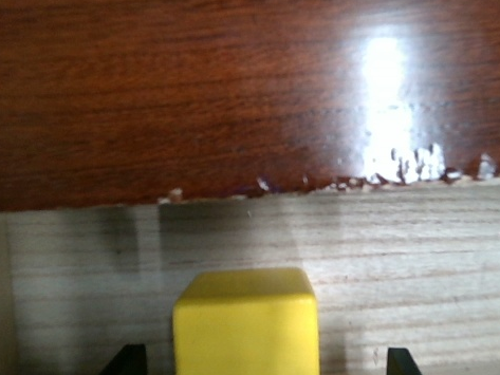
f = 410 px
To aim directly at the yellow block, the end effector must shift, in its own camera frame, up.
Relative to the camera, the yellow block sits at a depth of 13.8 centimetres.
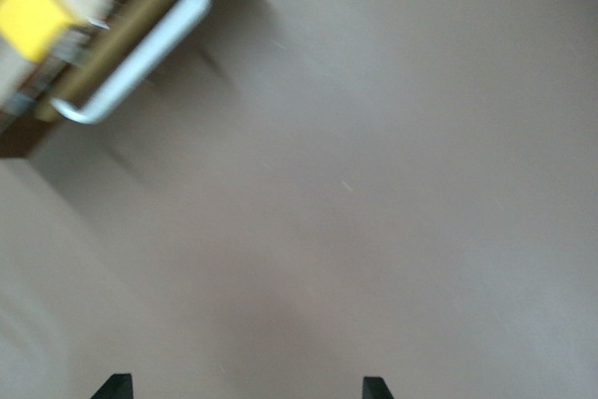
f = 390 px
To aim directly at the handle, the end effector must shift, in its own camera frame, up.
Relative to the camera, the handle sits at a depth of 34.3 centimetres.
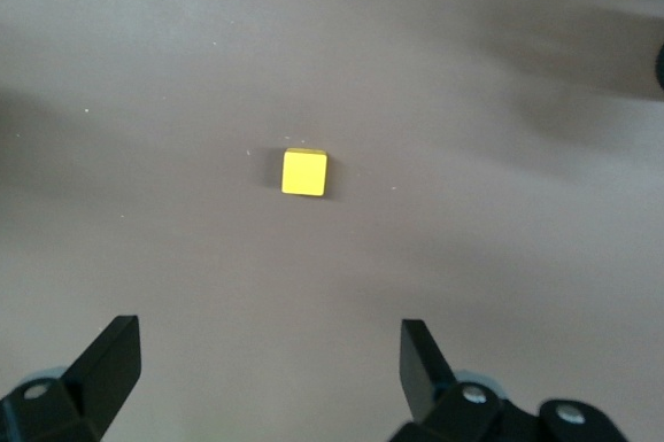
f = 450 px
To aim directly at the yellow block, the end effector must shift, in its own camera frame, up.
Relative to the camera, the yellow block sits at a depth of 53.1 centimetres.
